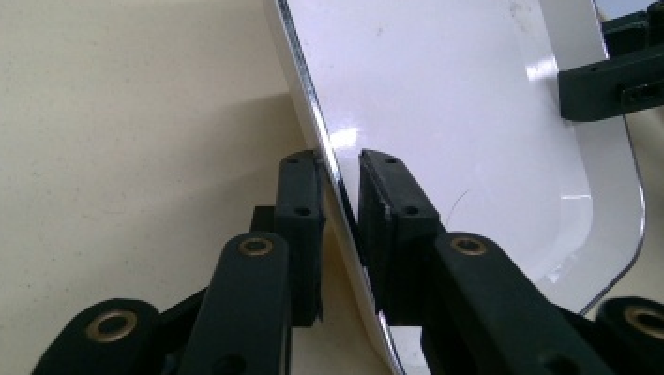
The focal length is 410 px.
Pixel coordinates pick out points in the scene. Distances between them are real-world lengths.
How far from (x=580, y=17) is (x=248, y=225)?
0.163 meters

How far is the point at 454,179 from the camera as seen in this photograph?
14.8 cm

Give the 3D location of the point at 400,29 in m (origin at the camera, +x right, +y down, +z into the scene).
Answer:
(0.024, -0.056, 0.145)

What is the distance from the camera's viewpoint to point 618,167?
17.4 centimetres

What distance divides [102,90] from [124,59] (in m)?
0.015

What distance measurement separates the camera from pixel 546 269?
0.532ft

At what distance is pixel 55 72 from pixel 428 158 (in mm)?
121

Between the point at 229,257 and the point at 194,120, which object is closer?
the point at 229,257

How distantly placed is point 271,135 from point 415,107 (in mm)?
51

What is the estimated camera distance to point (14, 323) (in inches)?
3.48

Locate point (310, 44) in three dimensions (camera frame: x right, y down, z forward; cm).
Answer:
(-0.7, -4.4, 12.4)

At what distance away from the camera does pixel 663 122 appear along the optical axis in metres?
0.271

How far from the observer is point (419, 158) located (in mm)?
139

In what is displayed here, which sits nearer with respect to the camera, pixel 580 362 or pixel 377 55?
pixel 580 362

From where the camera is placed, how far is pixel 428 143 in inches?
5.62

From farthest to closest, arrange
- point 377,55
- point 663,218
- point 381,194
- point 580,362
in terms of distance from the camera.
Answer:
point 663,218
point 377,55
point 381,194
point 580,362

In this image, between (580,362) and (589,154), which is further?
(589,154)

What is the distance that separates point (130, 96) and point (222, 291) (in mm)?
92

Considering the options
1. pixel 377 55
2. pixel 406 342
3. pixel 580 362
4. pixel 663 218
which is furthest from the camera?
pixel 663 218

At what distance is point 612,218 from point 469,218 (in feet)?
0.231

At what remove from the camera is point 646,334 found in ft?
0.187

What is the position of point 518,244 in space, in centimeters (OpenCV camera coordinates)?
(7.1, 2.2, 15.9)

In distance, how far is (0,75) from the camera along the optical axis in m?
0.110
